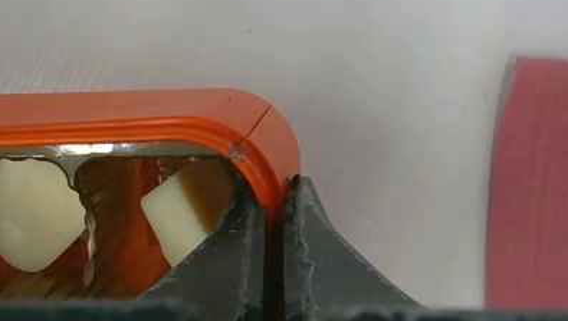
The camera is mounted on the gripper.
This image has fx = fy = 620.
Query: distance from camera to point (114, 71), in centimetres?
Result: roughly 27.0 cm
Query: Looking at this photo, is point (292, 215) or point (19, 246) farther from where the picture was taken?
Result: point (19, 246)
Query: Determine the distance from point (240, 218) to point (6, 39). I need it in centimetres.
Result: roughly 20.4 cm
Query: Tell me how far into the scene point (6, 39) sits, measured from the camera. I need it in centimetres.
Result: roughly 26.9 cm
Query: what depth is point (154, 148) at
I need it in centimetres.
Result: roughly 12.8 cm
